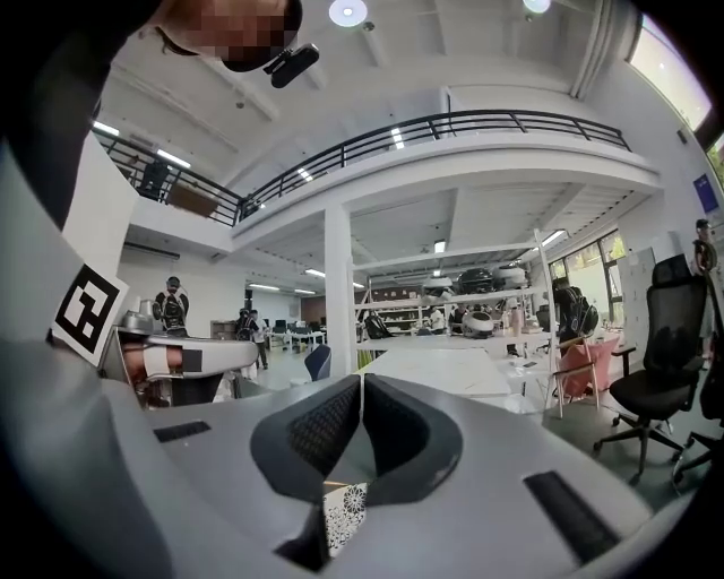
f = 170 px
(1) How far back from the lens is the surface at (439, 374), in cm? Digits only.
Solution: 72.9
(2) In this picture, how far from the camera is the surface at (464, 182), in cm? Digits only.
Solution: 145.3
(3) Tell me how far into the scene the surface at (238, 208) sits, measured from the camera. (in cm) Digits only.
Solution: 293.6
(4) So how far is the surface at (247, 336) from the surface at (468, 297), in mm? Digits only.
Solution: 3836
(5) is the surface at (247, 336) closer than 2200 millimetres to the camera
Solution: no
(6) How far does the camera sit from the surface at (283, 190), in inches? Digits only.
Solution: 97.4
